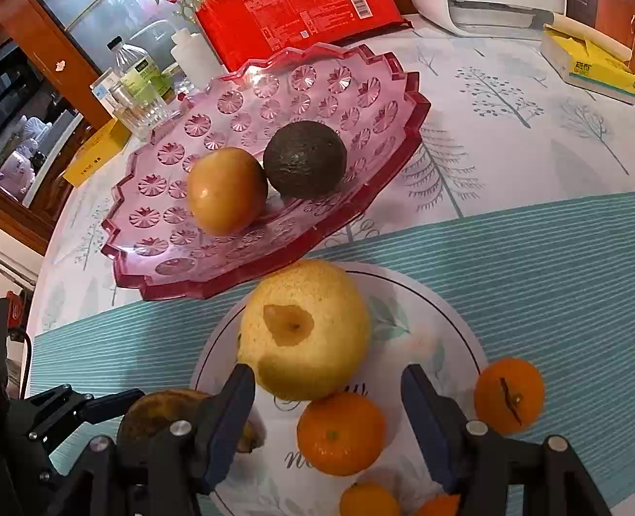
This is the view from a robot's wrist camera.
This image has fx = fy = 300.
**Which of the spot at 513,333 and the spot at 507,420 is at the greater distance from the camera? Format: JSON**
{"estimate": "spot at 513,333"}

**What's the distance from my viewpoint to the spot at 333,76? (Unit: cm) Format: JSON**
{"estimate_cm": 24.5}

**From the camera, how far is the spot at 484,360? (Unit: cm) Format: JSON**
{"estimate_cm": 14.3}

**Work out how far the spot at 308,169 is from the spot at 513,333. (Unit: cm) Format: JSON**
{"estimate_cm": 16.1}

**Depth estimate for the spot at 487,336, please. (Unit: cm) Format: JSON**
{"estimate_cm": 14.8}

